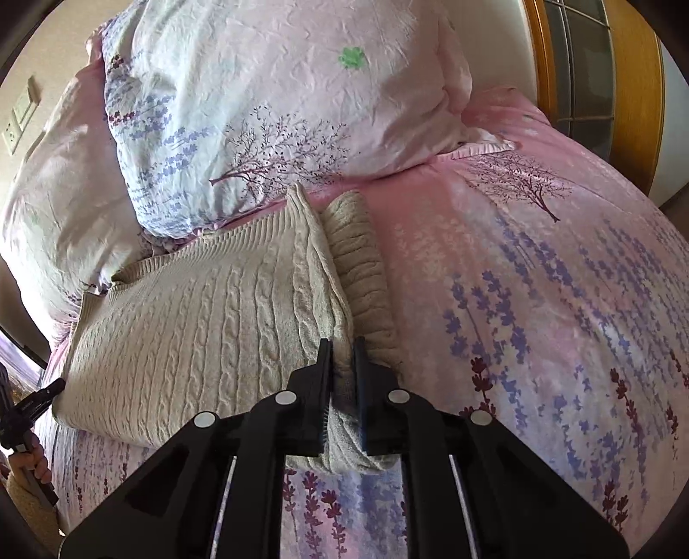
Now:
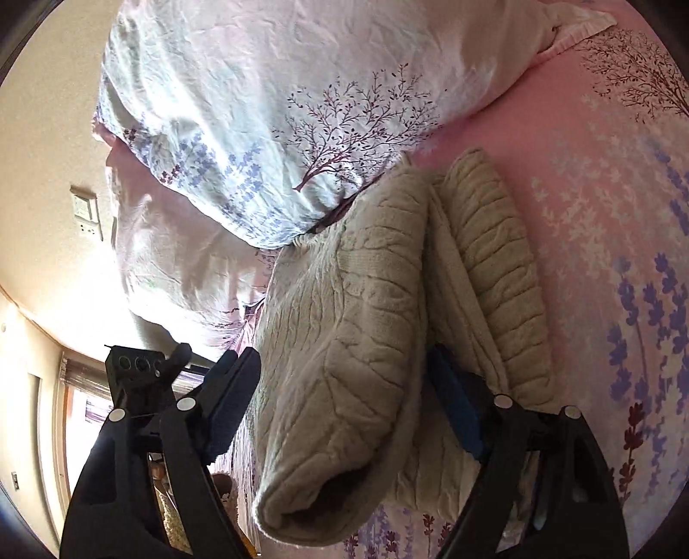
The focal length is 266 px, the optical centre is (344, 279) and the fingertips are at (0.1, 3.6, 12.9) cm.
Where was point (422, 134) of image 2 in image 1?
[326, 178]
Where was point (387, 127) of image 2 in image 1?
[306, 162]
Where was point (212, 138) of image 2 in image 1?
[177, 106]
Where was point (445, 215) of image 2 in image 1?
[322, 226]
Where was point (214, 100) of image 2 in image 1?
[204, 78]
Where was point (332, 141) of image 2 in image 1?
[261, 155]
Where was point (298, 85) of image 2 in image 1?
[268, 103]
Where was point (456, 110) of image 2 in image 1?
[358, 170]
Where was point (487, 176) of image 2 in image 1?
[360, 207]
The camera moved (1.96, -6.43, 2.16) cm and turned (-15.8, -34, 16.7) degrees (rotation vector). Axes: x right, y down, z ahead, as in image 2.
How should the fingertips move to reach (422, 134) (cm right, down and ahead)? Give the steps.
Match in image 1: (326, 178)
Lens distortion: too large to triangulate
Estimated depth ≈ 16.9 cm
Right of the camera ≈ 5.8 cm
Down from the camera ≈ -10.7 cm
From the fingertips = (right, down, depth) - fingertips = (5.8, -10.7, 16.9) - (0.1, 3.6, 12.9) = (5.7, -14.3, 4.0) cm
If I closed now, would that point be between the fingertips? no
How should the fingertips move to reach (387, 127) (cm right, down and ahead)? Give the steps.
Match in image 1: (306, 162)
Lens distortion: too large to triangulate
Estimated depth ≈ 16.2 cm
Right of the camera ≈ 3.0 cm
Down from the camera ≈ -10.7 cm
From the fingertips = (right, down, depth) - fingertips = (3.0, -10.7, 16.2) - (0.1, 3.6, 12.9) = (2.9, -14.3, 3.3) cm
If I closed now, would that point be between the fingertips? no
